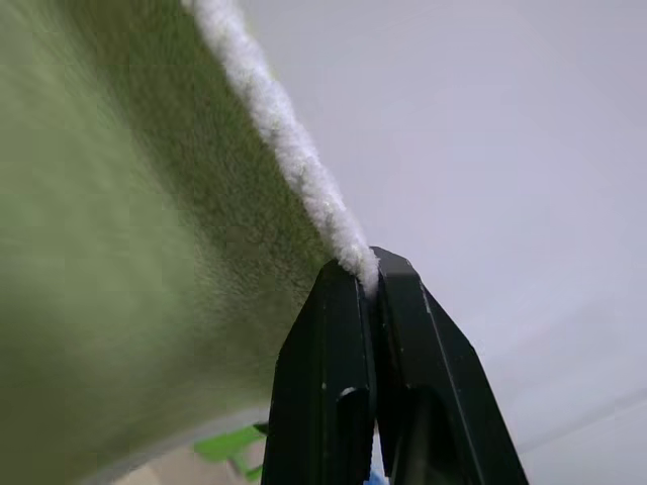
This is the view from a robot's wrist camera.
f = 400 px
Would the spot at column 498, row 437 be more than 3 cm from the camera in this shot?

yep

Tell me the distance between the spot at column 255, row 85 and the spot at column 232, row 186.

2.6 cm

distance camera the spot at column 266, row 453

5.7 cm

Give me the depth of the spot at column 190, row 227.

10.4 cm

